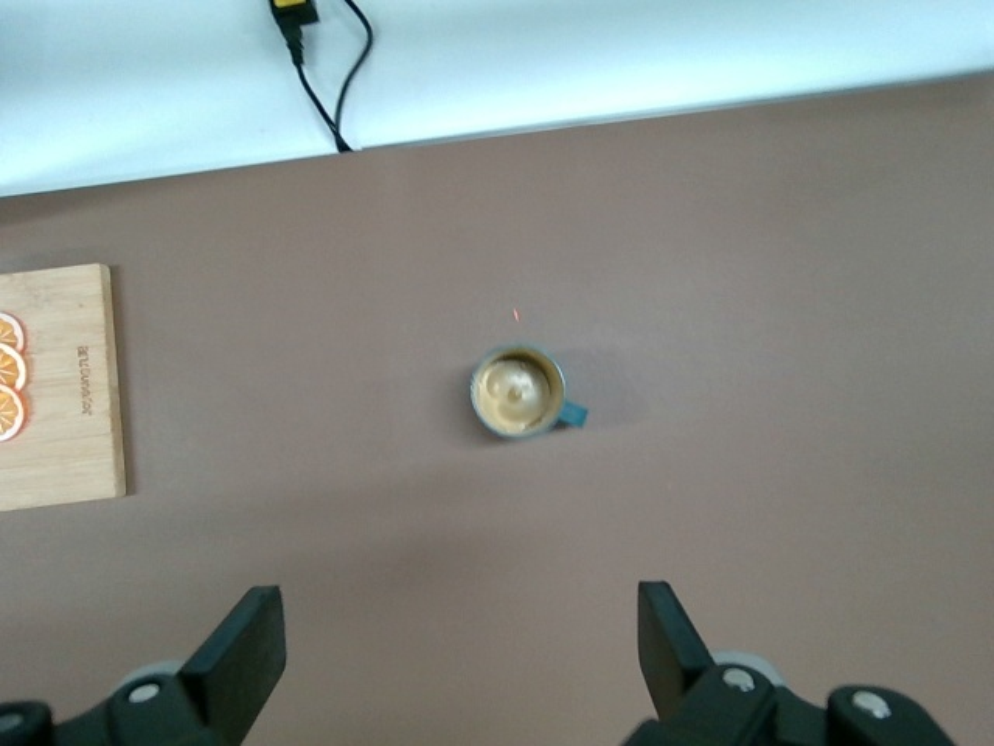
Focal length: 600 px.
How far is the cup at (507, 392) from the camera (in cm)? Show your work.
True size ≈ 9.1 cm
Opposite edges: (471, 400), (564, 382)
Apparent size = √((564 − 471)² + (400 − 382)²) = 95 px
Depth = focal length × true size ÷ apparent size = 600 × 9.1 ÷ 95 = 57.5 cm
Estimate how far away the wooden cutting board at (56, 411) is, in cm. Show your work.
True size ≈ 23.3 cm
Opposite edges: (46, 271), (63, 502)
Apparent size = √((63 − 46)² + (502 − 271)²) = 232 px
Depth = focal length × true size ÷ apparent size = 600 × 23.3 ÷ 232 = 60.3 cm
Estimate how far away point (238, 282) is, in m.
0.62
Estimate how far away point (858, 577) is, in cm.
59.5
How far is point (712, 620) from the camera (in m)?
0.59
